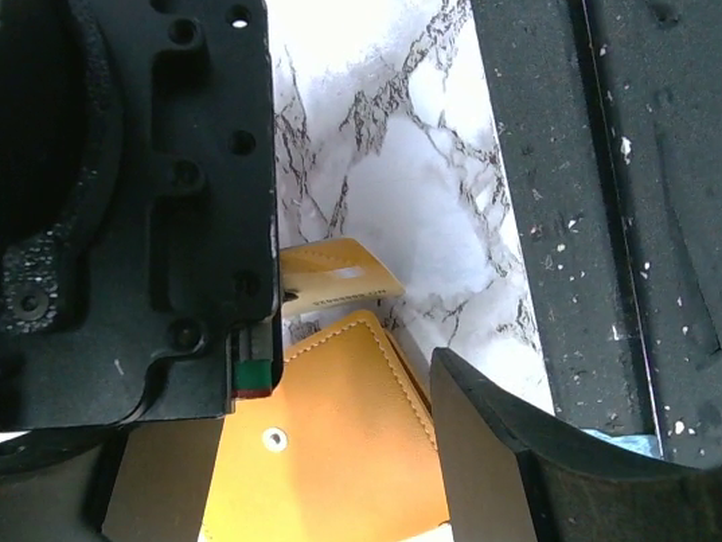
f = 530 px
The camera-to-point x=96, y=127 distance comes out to 0.062m.
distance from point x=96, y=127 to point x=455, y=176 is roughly 0.116m
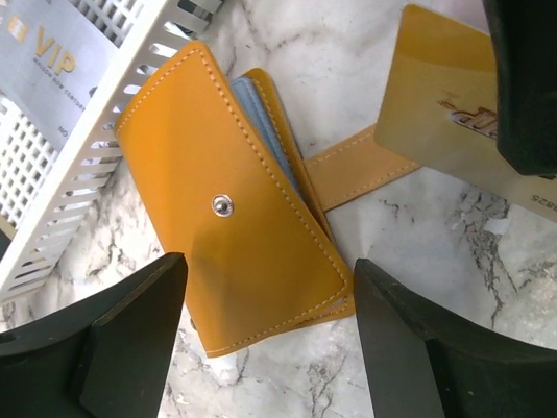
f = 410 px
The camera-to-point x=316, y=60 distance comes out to 0.156m.
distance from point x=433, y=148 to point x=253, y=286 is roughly 0.080m
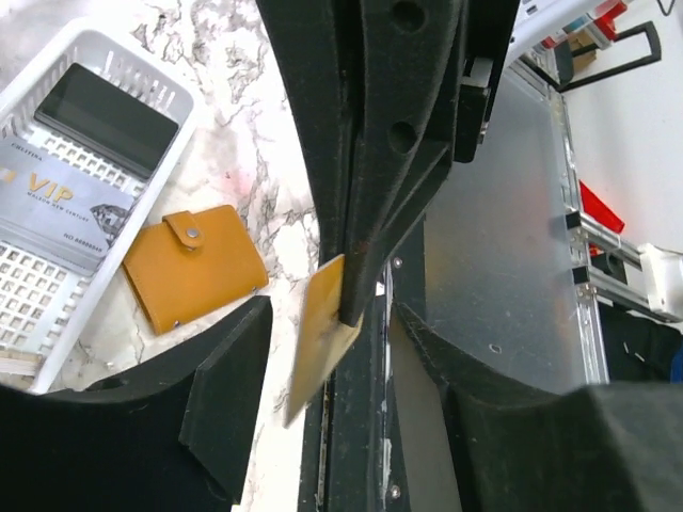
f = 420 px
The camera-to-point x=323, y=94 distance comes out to 0.117m.
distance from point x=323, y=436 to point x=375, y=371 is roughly 0.327m
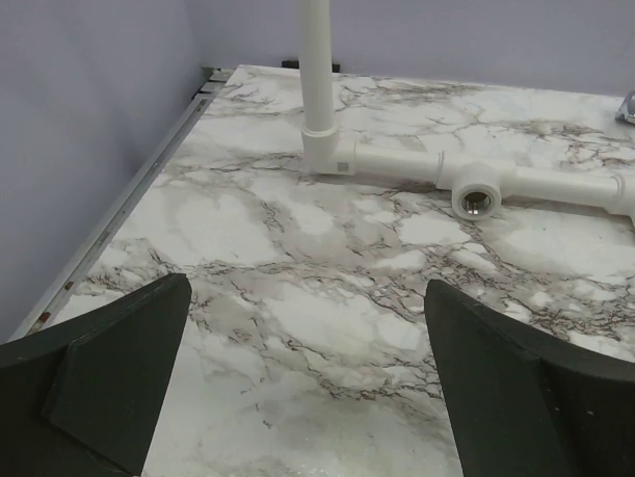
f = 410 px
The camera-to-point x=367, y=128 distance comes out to 0.445m.
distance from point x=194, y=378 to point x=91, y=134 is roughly 0.258m
